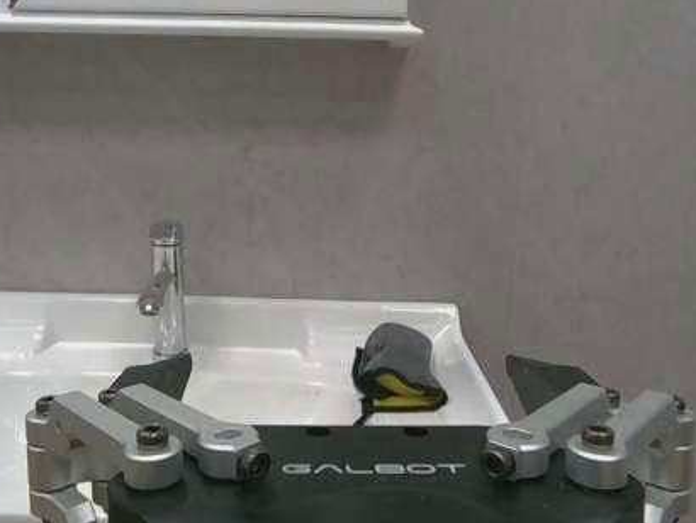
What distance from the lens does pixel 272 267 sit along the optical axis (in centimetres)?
97.0

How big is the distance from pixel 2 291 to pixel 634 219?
934 mm

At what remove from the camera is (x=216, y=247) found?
959mm

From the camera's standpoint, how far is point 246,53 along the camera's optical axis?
0.90 metres

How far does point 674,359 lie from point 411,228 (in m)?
0.45

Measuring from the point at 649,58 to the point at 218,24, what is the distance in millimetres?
597

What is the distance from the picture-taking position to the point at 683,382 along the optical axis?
1.02 meters

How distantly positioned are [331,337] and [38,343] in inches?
16.36

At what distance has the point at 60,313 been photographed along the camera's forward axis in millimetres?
945

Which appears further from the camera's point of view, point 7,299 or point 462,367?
point 7,299

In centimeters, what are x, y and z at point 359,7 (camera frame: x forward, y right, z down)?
(78.2, 1.3, -30.7)

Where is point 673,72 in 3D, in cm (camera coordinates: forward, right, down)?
(92.8, 45.6, -26.7)

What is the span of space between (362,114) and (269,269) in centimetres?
26.1

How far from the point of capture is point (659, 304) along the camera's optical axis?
100.7 cm

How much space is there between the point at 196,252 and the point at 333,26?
1.255 ft

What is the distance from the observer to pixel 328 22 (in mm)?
787

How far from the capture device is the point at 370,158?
93.9cm

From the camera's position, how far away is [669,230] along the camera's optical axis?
0.98m

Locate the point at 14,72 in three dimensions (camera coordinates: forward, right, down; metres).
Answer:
(0.889, -0.468, -0.266)

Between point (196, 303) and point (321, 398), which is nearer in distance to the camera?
point (321, 398)

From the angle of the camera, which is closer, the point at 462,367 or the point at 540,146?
the point at 462,367
